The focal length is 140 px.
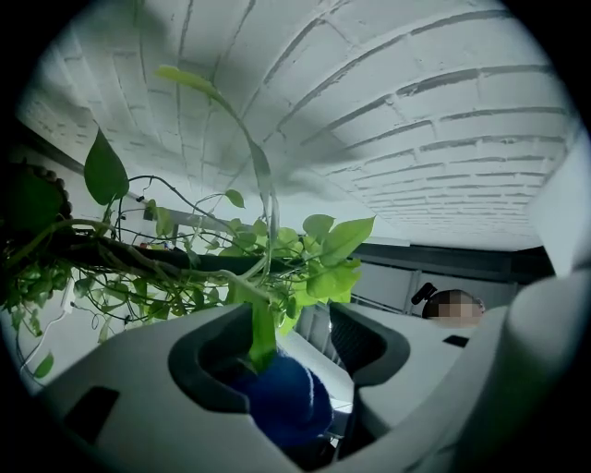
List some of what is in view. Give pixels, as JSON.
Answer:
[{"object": "cloth", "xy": [285, 403]}, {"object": "narrow leaf", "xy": [263, 337]}]

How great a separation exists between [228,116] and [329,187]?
1.222ft

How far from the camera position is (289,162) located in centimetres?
35.1

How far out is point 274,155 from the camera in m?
0.328

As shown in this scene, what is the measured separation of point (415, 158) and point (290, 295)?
63.3 centimetres

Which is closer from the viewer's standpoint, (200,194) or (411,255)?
(200,194)

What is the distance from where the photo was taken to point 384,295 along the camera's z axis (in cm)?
171.4

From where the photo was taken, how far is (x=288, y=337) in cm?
316.3

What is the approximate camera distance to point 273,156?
0.332m

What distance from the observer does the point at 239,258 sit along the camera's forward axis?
455mm

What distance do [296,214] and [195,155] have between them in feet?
2.471

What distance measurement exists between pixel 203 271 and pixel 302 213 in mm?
717

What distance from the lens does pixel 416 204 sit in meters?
0.430

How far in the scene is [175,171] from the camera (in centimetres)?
45.9

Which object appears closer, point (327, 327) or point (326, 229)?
point (326, 229)

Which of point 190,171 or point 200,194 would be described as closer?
point 190,171

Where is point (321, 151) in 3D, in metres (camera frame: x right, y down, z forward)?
(0.065, -0.186, 0.286)

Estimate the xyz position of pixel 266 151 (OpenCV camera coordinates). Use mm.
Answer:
(-67, -206, 313)
